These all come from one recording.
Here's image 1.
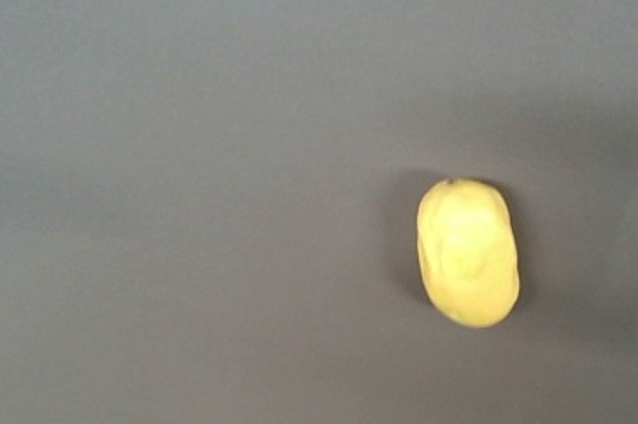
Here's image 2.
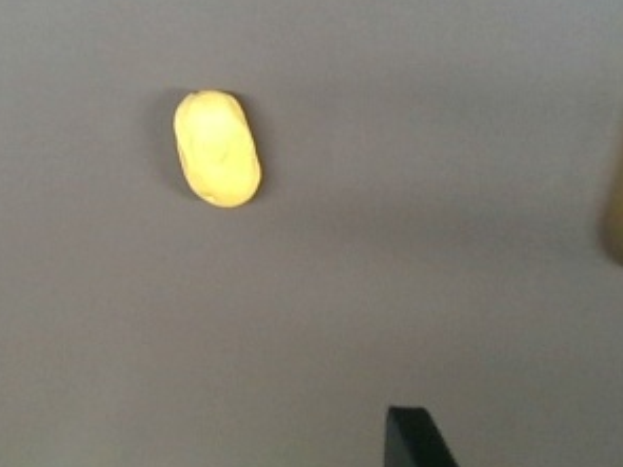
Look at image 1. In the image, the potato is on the right.
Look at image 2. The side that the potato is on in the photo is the left.
